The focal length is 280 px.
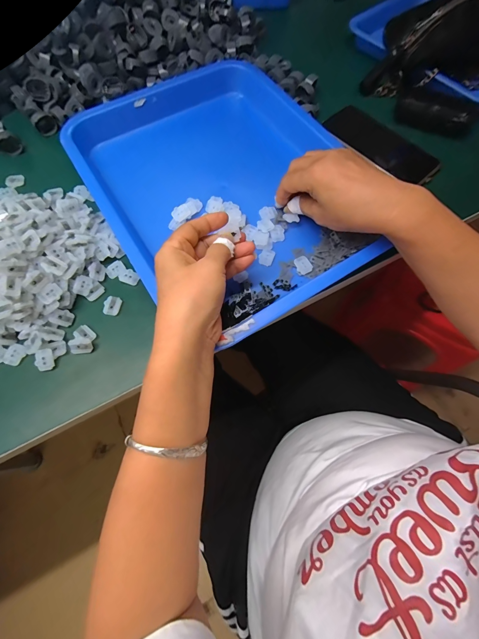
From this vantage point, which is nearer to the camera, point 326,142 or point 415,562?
point 415,562

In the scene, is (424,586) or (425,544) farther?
(425,544)

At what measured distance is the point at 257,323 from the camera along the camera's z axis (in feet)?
0.890

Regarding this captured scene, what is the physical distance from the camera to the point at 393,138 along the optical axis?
41.8 cm

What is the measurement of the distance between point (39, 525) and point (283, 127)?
1358 millimetres

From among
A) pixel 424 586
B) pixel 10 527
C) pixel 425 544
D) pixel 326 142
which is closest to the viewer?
pixel 424 586

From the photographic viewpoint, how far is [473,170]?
421 mm

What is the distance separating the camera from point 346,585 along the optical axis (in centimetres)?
21.1

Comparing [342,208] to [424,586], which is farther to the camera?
[342,208]

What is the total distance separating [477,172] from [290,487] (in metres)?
0.533

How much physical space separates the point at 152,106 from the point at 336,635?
59.9cm

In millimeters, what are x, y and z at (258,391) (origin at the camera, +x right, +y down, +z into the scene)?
(38, 147, 575)

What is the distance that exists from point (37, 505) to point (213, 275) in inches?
47.85

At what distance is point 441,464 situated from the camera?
0.259m

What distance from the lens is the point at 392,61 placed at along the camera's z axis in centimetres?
43.2

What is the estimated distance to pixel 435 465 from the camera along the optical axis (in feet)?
0.860

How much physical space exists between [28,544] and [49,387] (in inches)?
41.92

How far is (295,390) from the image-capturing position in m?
0.572

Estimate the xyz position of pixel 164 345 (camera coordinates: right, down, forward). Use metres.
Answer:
(-0.055, 0.019, 0.208)

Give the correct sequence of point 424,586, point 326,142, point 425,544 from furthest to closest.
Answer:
point 326,142 → point 425,544 → point 424,586

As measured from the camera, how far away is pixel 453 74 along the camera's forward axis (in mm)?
430

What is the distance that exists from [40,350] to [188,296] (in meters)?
0.185

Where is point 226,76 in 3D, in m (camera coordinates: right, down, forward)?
(-0.019, -0.359, 0.416)
